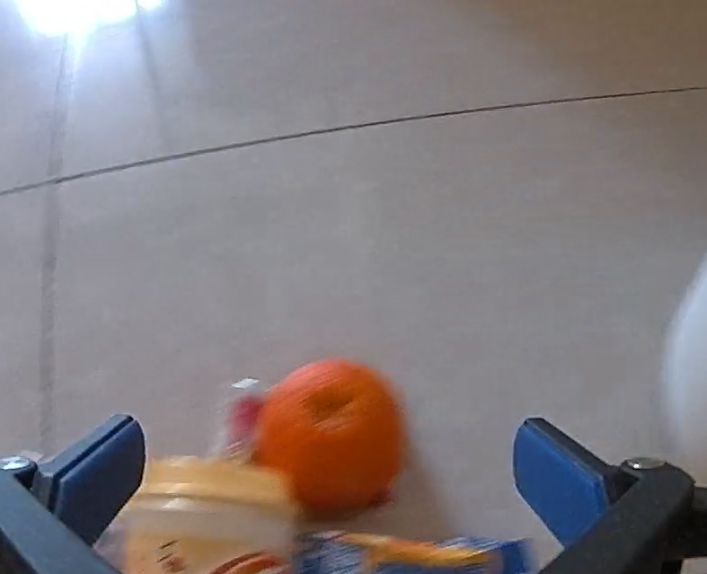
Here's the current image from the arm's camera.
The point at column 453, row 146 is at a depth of 46.3 cm.
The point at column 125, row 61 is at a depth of 51.5 cm.
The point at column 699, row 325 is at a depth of 33.1 cm.
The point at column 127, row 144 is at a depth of 45.8 cm.
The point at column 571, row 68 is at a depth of 52.5 cm.
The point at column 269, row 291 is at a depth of 38.8 cm.
